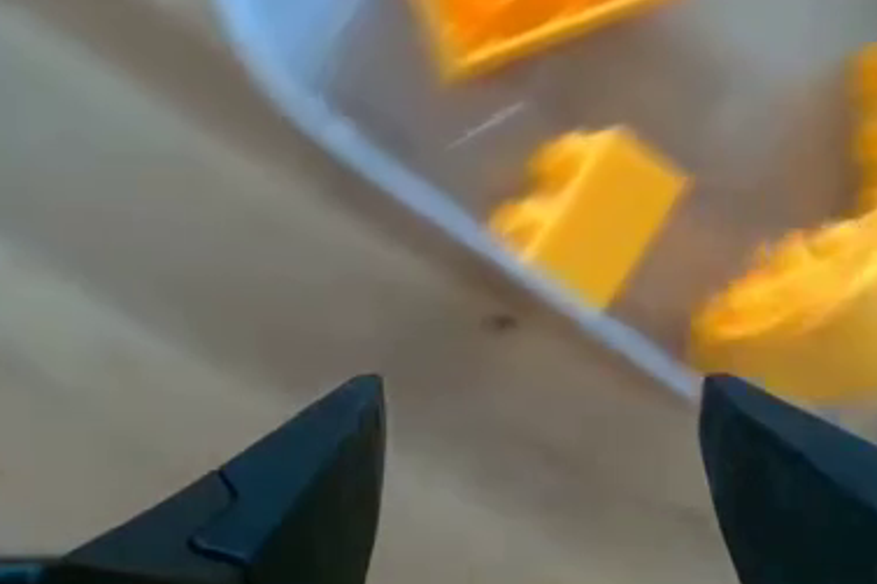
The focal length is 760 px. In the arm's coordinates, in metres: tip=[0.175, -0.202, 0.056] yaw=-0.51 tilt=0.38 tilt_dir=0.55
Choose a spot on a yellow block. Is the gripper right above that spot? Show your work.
Yellow block: at (589, 217)
Where the gripper would land: (468, 347)
Offset right in the image ≈ 0.017 m
Offset up in the image ≈ 0.029 m
Image right, in the arm's axes = (cos(yaw), sin(yaw)) = (cos(-0.51), sin(-0.51)) = (0.873, -0.488)
Image up, in the arm's axes = (-sin(yaw), cos(yaw)) = (0.488, 0.873)
Move = offset right * image right + offset up * image up = 0.017 * (0.873, -0.488) + 0.029 * (0.488, 0.873) = (0.029, 0.017) m
Goal = tip + move = (0.175, -0.202) + (0.029, 0.017) = (0.204, -0.185) m
Distance to move = sqrt(0.029^2 + 0.017^2) = 0.034 m
Lined up (within 0.02 m)? 0.034 >= 0.02, so no
